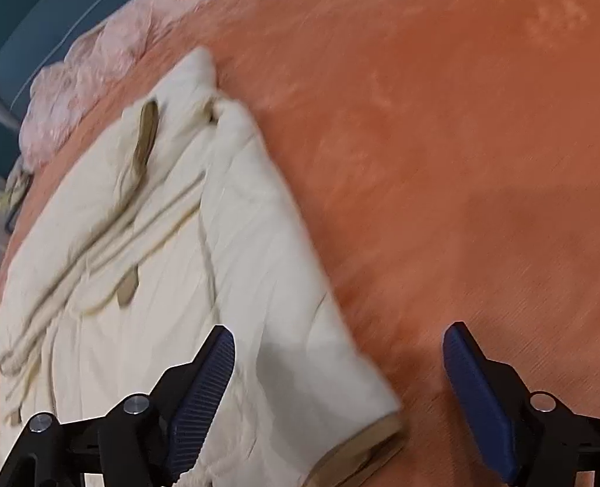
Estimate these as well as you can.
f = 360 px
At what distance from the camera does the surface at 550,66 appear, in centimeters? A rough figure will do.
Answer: Roughly 15 centimeters
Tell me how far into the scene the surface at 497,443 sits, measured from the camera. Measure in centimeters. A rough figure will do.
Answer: Roughly 6 centimeters
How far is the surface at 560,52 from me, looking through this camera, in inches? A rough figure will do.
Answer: Roughly 6 inches
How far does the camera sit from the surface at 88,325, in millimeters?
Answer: Roughly 253 millimeters
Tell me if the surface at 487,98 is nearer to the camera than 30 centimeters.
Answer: Yes
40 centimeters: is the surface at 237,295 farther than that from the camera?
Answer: No
